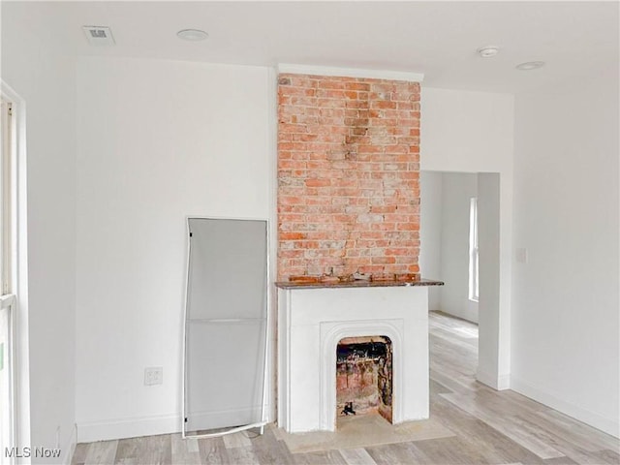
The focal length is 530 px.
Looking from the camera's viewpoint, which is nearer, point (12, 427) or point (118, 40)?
point (12, 427)

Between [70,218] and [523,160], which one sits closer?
[70,218]

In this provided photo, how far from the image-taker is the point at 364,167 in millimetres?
3947

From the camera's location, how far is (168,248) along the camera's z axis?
12.2 feet

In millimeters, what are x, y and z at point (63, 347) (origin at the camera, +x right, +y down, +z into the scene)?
(-1424, 663, 3068)

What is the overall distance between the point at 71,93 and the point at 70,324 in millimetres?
1443

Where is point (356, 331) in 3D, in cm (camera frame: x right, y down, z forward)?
(34, 72, 383)

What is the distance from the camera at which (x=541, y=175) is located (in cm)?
440

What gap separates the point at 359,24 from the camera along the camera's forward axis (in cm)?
299

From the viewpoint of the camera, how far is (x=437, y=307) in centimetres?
904

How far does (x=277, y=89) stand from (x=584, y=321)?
9.38 ft

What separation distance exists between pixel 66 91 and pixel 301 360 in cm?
229

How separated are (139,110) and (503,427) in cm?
342

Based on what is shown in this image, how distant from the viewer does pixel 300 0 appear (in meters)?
2.65

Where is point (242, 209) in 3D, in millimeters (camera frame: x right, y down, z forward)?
(-486, -164, 3832)

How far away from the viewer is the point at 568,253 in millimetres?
4141

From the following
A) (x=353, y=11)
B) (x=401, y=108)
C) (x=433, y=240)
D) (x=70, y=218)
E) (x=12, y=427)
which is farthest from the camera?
(x=433, y=240)

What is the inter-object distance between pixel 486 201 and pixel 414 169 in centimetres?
118

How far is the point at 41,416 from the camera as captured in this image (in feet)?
8.04

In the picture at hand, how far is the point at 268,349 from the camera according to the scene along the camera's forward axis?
389cm

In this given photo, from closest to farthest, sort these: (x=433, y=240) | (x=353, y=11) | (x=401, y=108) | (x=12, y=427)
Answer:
(x=12, y=427), (x=353, y=11), (x=401, y=108), (x=433, y=240)

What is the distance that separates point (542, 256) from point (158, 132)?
319 centimetres

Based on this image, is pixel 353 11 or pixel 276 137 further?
pixel 276 137
